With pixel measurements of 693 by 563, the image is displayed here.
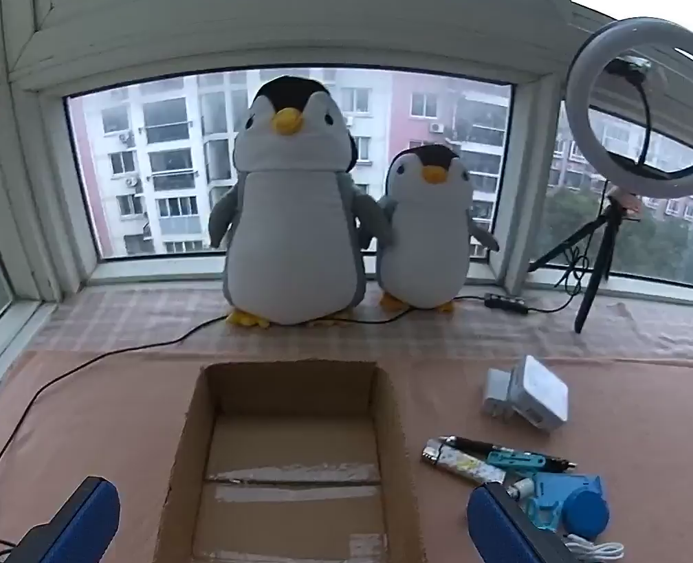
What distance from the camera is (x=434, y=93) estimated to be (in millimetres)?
537

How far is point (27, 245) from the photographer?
1.639 feet

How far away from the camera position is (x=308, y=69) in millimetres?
505

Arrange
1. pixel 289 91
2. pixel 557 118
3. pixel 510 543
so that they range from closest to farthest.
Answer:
pixel 510 543
pixel 289 91
pixel 557 118

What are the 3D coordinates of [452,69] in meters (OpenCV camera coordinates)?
(0.140, -0.276, 0.487)

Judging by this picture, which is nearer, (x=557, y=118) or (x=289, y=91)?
(x=289, y=91)

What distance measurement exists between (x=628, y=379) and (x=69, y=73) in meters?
0.83

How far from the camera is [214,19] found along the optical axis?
0.41 meters

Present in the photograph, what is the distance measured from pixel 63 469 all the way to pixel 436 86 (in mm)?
636

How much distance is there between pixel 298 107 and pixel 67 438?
1.377 feet

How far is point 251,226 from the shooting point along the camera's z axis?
476 mm

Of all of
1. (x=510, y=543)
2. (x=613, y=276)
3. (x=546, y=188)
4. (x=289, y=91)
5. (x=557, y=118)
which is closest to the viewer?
(x=510, y=543)

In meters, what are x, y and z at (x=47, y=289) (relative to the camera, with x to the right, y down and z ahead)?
(-0.460, -0.007, 0.543)

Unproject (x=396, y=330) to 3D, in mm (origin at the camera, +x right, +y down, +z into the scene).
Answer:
(63, 61, 533)

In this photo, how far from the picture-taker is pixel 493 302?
595 millimetres

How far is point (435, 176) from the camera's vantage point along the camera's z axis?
47.5 cm

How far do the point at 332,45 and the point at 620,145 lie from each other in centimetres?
44.2

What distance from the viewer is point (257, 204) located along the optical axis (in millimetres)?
464

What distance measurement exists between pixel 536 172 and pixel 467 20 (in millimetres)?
225

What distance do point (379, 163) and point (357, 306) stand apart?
0.671 feet

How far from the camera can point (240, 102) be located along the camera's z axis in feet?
1.74

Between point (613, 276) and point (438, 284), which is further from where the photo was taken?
point (613, 276)

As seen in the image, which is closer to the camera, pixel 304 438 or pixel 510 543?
pixel 510 543
